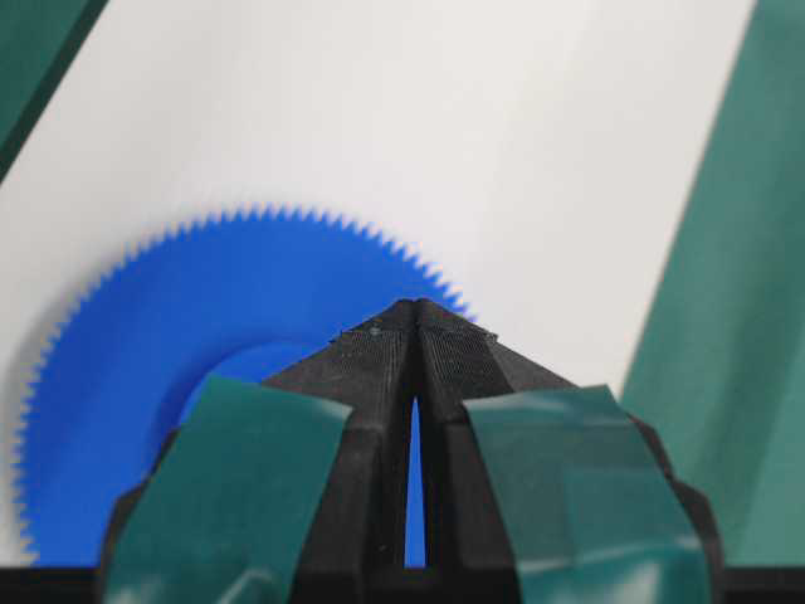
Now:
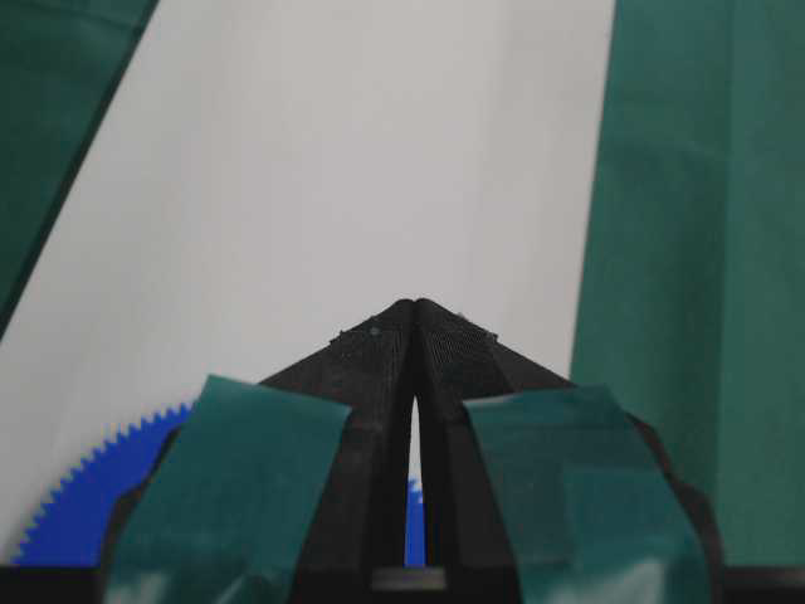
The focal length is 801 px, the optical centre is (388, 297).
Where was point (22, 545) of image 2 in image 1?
[65, 332]
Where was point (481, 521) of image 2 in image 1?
on the gripper
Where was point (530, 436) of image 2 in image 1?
on the gripper
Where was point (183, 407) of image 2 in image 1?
[257, 218]
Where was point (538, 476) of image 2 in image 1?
on the gripper
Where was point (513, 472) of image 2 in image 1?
on the gripper
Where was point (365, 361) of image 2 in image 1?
on the gripper
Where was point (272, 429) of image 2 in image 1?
on the gripper
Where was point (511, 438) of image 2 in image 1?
on the gripper
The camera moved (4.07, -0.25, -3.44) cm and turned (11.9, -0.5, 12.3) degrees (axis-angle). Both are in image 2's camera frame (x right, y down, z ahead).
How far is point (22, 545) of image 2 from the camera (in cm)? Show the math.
Same point in image 1: (65, 332)
Lens distortion: small
Corrected for the turn = (65, 332) rotated by (-11.9, 0.5, -12.3) degrees = (94, 572)
Shift in x = 94 - 22 = 72 px
Pixels from centre = 94 - 388 = -294 px
Depth = (focal length × move right - pixels from centre × move ahead) / shift = (801 × 4.07 - (-294) × (-3.44)) / 72 = (3260.07 - 1011.36) / 72 = 2248.71 / 72 = 31.2 cm
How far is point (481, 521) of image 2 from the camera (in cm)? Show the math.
Same point in image 1: it moves with the camera, so can't triangulate
Depth by eye ≈ 7.2 cm
